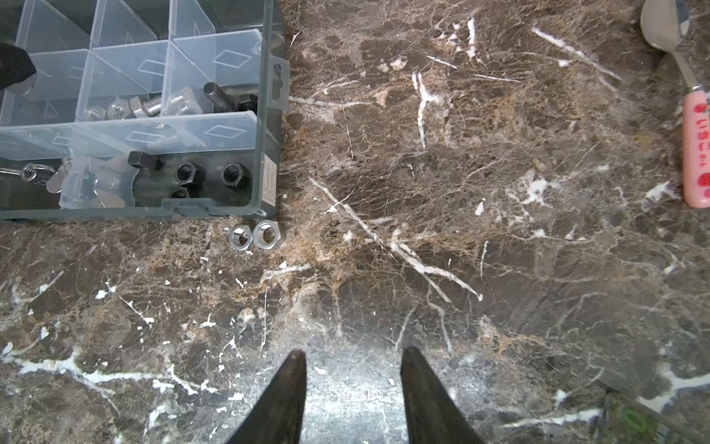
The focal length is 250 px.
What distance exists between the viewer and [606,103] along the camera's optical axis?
0.693 feet

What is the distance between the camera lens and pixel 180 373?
214 millimetres

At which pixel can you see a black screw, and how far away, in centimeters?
[219,94], 21.4 centimeters

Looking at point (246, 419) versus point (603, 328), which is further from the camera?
point (603, 328)

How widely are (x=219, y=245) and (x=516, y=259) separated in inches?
10.05

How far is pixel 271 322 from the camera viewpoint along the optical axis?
213mm

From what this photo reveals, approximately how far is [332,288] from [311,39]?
230mm

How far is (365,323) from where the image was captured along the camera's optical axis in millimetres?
205

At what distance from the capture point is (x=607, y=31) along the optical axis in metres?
0.221

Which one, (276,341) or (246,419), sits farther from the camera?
(276,341)

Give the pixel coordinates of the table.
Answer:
[460, 230]

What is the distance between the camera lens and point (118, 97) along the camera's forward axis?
0.738 feet

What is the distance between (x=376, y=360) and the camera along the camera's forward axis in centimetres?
20.0

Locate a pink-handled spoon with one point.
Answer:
[695,146]

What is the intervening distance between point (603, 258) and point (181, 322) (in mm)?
353

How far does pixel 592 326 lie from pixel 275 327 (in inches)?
9.77

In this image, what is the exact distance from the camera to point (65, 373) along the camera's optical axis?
8.86 inches

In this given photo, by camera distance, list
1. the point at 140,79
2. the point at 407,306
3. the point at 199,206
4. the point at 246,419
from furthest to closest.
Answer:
the point at 140,79
the point at 407,306
the point at 199,206
the point at 246,419

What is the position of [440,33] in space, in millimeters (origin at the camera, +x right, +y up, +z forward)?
(82, 167, 238)

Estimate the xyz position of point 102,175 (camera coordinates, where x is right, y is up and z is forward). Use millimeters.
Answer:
(-214, 35, 211)
